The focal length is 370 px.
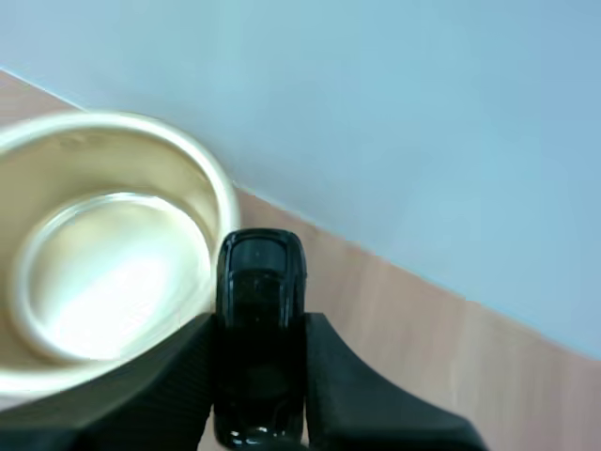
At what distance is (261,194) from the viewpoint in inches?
11.74

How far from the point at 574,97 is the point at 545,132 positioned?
0.066 ft

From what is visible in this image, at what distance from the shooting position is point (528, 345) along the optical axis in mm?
265

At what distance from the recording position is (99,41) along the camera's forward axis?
0.770 feet

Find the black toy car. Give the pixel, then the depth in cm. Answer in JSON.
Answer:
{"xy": [260, 281], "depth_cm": 10.9}

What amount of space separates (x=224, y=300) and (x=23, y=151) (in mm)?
180

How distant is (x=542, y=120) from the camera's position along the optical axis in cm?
16.0

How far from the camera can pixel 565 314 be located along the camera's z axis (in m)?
0.28

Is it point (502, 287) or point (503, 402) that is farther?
point (502, 287)

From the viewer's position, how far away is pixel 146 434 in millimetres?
66

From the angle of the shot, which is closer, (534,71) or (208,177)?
(534,71)

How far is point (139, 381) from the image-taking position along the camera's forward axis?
0.07 meters

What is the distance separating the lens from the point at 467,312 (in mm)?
271

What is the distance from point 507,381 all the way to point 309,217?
18.4 cm

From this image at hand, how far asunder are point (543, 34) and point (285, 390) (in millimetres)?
154

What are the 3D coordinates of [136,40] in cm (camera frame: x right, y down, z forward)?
(-10.1, -11.5, 22.0)

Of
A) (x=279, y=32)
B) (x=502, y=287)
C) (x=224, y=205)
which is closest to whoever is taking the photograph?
(x=279, y=32)

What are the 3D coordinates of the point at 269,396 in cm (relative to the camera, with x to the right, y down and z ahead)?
(-1.0, 4.9, 10.5)
